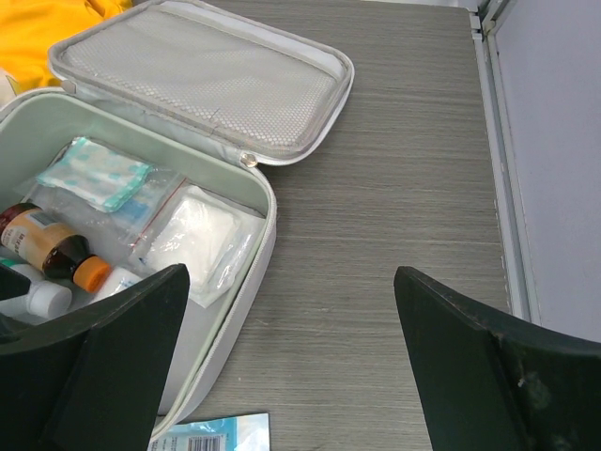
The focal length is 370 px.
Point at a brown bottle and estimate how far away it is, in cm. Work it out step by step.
Pixel: (32, 234)
Edges: (38, 269), (66, 225)
Span in the image = √((66 − 38)² + (269 − 225)²) = 52 px
Real span ≈ 4.3 cm
Distance = focal length × real span ÷ span in the image = 370 × 4.3 ÷ 52 = 30.6 cm
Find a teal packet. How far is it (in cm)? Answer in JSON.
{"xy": [245, 432], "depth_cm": 31.0}
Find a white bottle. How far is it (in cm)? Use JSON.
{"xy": [47, 301], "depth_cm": 30.4}
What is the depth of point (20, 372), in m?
0.06
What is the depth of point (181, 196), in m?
0.36
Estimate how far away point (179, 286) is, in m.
0.14
